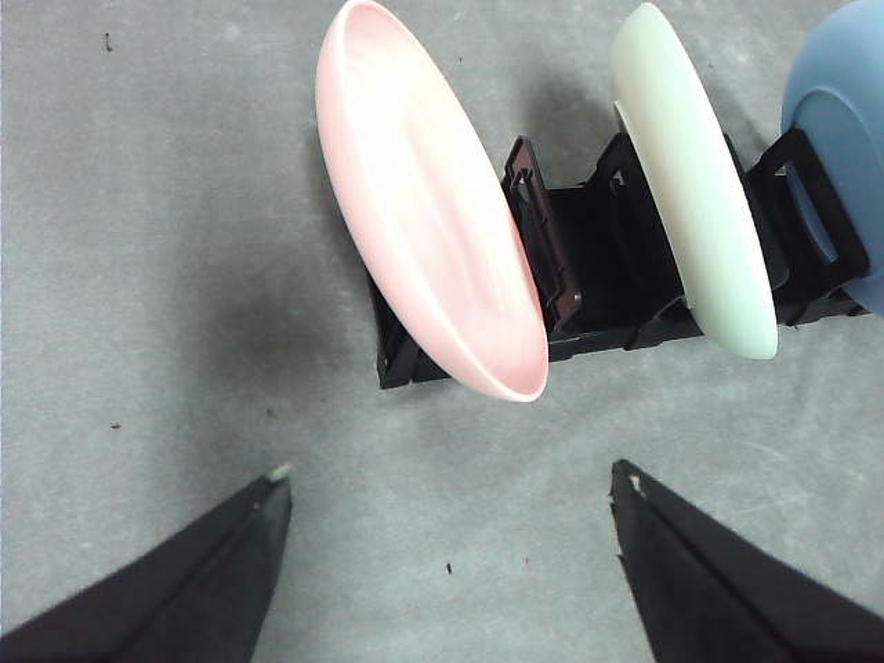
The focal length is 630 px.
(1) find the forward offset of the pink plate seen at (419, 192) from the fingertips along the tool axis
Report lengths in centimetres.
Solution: Roughly 23.8 centimetres.
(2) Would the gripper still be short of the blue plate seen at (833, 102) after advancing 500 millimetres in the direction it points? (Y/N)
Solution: N
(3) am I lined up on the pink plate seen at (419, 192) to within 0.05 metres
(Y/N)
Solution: Y
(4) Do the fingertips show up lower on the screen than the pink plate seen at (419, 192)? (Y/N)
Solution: Y.
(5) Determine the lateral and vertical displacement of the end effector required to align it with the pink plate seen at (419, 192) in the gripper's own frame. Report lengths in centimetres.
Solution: It's 1.9 centimetres left and 2.3 centimetres up in the gripper's frame.
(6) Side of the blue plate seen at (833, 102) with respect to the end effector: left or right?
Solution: The blue plate seen at (833, 102)? right.
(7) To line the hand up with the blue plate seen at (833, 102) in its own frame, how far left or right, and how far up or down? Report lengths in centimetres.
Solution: To line the gripper up with the blue plate seen at (833, 102) in its own frame, it should move 22.1 centimetres right and 6.8 centimetres up.
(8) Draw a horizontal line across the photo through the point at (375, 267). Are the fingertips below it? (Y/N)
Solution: Y.
